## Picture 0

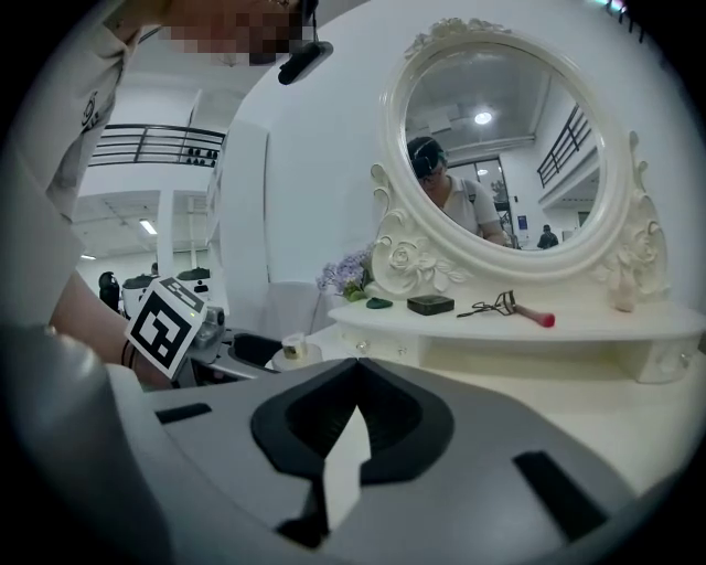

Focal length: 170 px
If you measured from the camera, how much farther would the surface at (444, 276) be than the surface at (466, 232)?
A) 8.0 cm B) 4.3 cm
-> B) 4.3 cm
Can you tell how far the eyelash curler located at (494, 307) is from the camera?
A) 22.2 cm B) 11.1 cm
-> A) 22.2 cm
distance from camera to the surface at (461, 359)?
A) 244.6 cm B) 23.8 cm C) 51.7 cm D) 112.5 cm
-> B) 23.8 cm
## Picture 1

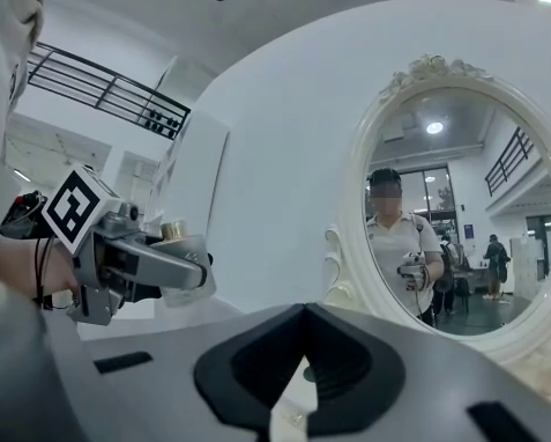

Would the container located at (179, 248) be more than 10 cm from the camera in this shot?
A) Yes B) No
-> A) Yes
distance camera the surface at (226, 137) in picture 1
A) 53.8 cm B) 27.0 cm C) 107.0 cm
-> C) 107.0 cm
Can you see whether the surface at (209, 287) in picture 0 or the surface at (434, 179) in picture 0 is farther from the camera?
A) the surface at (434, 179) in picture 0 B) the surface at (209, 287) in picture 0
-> B) the surface at (209, 287) in picture 0
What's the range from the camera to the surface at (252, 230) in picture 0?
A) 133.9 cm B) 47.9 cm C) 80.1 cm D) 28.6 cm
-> C) 80.1 cm
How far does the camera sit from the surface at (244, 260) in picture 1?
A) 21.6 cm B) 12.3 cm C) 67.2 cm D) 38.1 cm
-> C) 67.2 cm
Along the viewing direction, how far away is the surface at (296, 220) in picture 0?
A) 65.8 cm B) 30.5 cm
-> A) 65.8 cm
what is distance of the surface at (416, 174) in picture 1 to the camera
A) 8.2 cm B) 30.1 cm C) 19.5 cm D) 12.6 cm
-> B) 30.1 cm
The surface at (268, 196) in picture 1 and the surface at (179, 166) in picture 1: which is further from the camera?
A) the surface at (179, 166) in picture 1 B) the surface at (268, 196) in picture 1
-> A) the surface at (179, 166) in picture 1
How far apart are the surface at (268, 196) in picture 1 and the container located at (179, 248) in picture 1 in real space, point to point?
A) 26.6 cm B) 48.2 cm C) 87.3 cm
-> B) 48.2 cm
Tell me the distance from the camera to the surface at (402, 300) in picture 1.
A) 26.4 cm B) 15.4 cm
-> A) 26.4 cm
